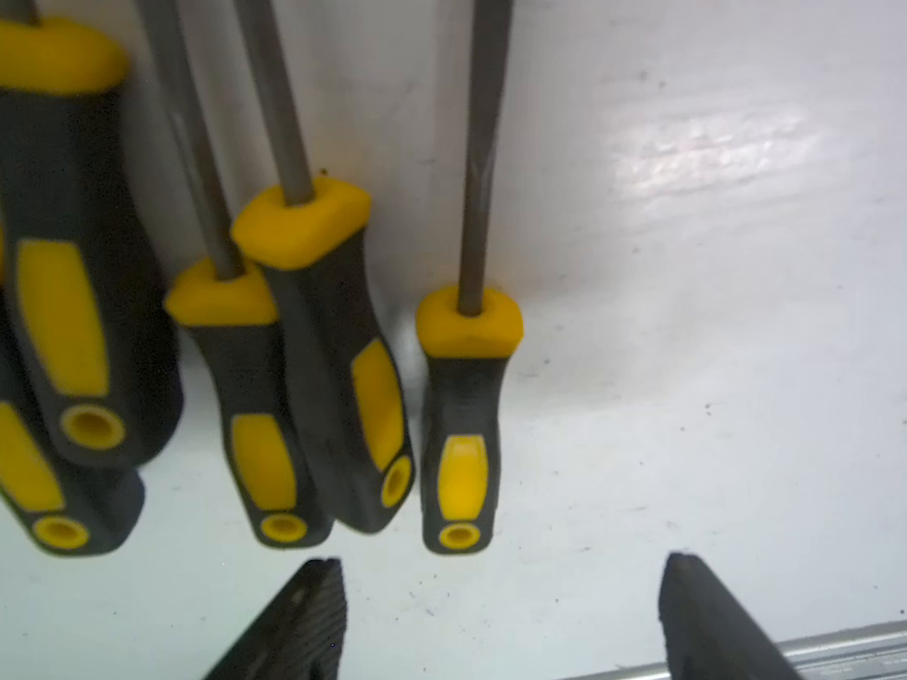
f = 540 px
**Question:** What's the planar correction from the current tool axis to the black-and-yellow handle @ 75,506?
**Answer:** Left by 7.2cm / up by 1.6cm.

